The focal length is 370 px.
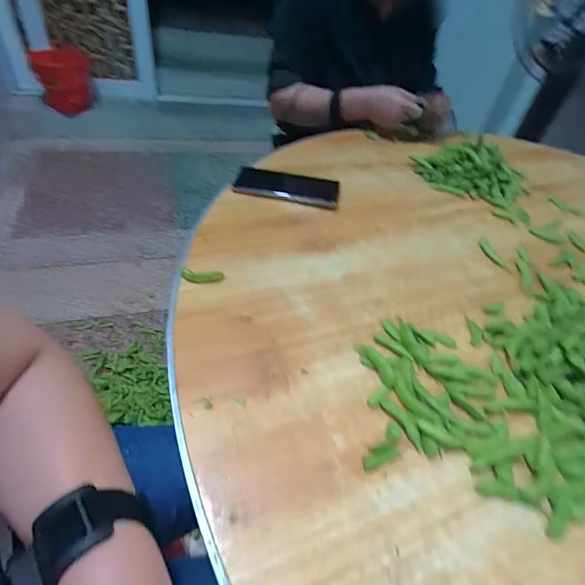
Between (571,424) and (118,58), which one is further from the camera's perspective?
(118,58)

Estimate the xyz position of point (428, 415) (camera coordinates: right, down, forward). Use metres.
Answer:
(0.120, 0.109, 0.323)

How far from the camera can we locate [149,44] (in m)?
1.572

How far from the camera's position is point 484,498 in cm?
28.8

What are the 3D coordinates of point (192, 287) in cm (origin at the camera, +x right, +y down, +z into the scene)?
(-11.3, -0.6, 41.3)

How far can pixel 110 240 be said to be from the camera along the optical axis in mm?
1404

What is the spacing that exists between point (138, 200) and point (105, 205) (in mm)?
127

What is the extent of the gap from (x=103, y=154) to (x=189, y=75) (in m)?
0.477

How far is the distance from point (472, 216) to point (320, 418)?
434 mm

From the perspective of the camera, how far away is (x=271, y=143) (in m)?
1.705

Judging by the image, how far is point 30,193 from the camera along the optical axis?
1460 mm

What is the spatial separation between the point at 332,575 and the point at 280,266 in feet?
1.030

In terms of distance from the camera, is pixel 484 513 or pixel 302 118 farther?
pixel 302 118

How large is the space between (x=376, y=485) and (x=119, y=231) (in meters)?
1.448

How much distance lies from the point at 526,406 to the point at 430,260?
0.217m

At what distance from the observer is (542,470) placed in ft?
0.976

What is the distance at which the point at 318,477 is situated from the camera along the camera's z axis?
0.939 feet

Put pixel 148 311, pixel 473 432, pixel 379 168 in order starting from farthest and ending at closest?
1. pixel 148 311
2. pixel 379 168
3. pixel 473 432

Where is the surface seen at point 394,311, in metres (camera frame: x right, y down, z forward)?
(0.119, 0.022, 0.427)

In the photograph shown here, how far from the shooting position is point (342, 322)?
402 mm

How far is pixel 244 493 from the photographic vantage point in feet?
0.882

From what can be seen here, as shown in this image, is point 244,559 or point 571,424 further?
point 571,424

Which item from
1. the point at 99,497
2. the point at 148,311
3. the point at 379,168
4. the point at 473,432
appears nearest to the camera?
the point at 99,497
